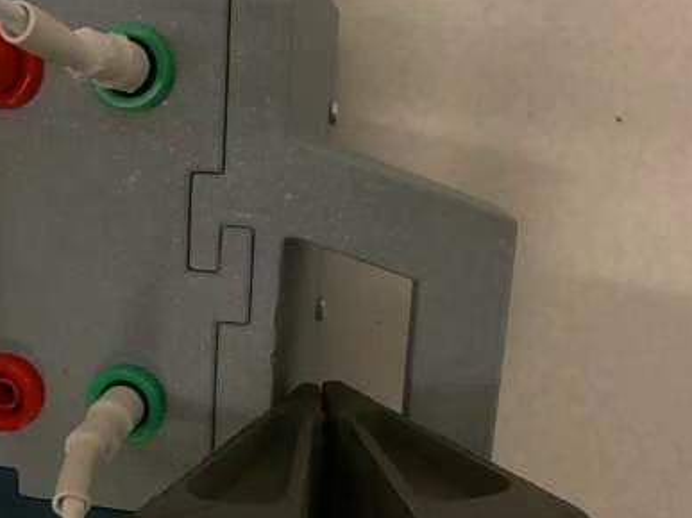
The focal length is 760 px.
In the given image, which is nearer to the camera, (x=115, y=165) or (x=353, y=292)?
(x=115, y=165)

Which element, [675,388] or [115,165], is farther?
[675,388]

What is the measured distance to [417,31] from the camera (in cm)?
20.1

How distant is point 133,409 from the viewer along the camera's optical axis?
0.128 meters

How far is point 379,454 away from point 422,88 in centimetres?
12.5

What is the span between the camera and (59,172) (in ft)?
0.420

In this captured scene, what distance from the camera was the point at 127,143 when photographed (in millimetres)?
127

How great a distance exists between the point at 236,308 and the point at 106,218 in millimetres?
27

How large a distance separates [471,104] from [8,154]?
0.120 m

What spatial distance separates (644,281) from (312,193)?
0.117 m

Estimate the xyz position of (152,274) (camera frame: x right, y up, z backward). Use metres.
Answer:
(-0.034, -0.003, -0.130)

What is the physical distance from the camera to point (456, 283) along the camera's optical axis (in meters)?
0.128

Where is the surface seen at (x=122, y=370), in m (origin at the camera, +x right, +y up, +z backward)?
(-0.039, -0.020, -0.131)

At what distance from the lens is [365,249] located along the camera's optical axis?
0.419 feet

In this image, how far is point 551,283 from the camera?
209 mm

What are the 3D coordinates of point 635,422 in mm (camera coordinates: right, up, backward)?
(78, -45, -213)

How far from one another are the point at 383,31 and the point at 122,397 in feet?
0.399

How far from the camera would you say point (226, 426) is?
0.134 m

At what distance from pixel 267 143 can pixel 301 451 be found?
5.1 cm

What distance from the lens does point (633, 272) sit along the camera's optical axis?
20.7 centimetres

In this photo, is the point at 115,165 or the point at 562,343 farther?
the point at 562,343
